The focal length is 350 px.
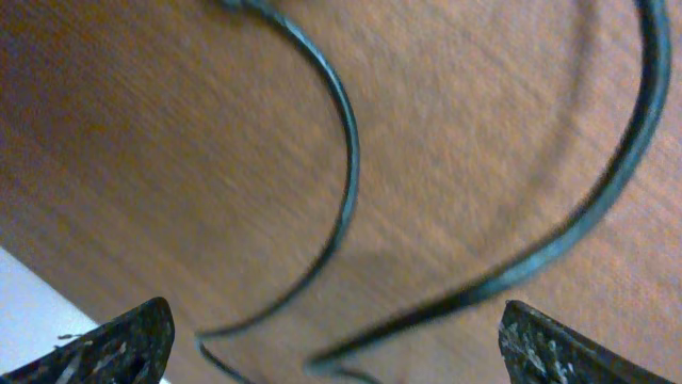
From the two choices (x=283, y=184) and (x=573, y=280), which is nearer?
(x=573, y=280)

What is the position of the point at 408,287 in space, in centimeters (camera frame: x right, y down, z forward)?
(4.0, 5.4, 19.4)

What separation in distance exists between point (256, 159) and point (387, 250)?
3.50 inches

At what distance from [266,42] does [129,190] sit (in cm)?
15.3

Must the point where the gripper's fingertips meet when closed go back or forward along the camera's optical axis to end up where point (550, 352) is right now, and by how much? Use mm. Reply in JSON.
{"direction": "back", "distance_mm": 22}

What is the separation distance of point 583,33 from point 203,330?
0.305 m

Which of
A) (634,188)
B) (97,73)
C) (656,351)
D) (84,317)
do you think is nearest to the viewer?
(634,188)

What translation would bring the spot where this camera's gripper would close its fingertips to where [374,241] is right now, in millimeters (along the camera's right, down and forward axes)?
(20, -7, 95)

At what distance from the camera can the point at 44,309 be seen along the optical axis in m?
0.305

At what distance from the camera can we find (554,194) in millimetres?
149

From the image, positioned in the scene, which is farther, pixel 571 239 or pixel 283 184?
pixel 283 184

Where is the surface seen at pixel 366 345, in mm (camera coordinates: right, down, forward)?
(18, 98, 219)

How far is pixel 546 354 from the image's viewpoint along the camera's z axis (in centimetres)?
7.5

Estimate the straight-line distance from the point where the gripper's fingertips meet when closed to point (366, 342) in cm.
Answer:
13.9

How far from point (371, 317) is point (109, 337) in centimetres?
16.5

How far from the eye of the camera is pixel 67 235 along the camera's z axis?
0.289 m

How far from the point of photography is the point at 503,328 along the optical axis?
94 millimetres

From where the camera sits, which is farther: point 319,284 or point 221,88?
point 319,284

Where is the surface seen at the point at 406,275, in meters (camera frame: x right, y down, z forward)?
(0.038, 0.047, 0.191)

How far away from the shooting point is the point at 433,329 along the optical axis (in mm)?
199

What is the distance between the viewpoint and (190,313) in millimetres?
277

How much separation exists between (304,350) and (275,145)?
0.151 metres

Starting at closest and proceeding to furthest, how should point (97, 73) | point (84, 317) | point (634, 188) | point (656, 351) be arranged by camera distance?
point (634, 188)
point (656, 351)
point (97, 73)
point (84, 317)

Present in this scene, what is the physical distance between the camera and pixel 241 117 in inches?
7.42

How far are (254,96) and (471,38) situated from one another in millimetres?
107

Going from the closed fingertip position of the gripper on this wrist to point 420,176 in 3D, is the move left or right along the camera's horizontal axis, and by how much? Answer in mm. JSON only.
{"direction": "right", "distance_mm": 40}

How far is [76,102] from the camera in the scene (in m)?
0.224
